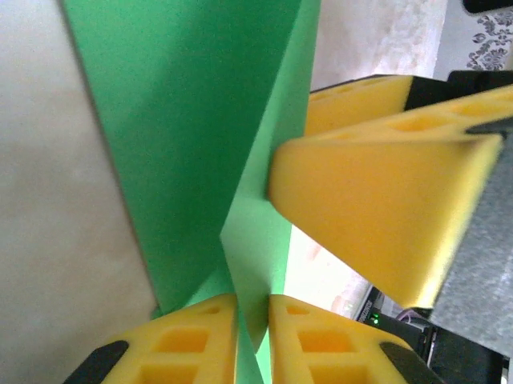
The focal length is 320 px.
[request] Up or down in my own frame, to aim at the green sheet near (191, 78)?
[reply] up
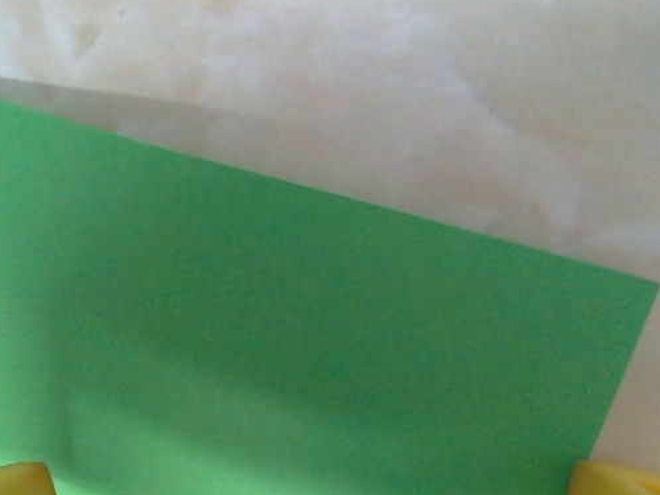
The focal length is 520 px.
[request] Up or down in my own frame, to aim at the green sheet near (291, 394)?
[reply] up
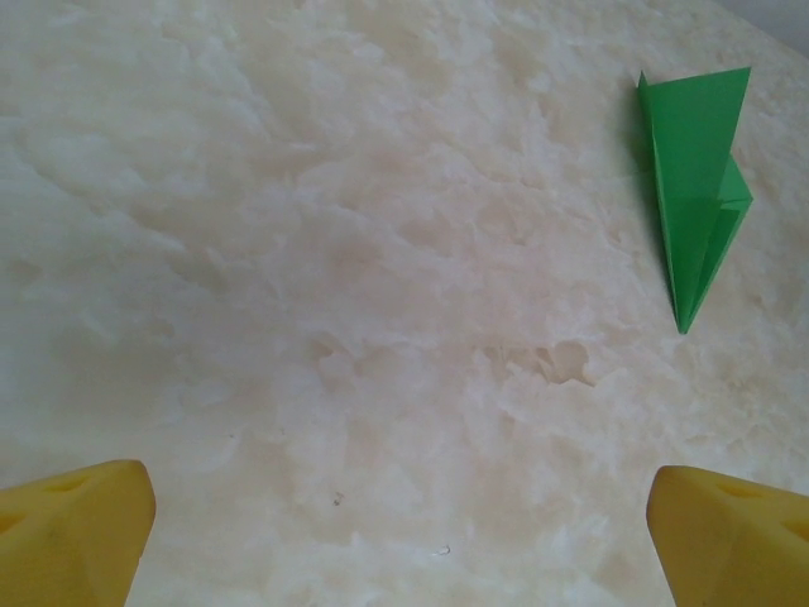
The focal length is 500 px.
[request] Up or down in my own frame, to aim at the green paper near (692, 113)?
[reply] up
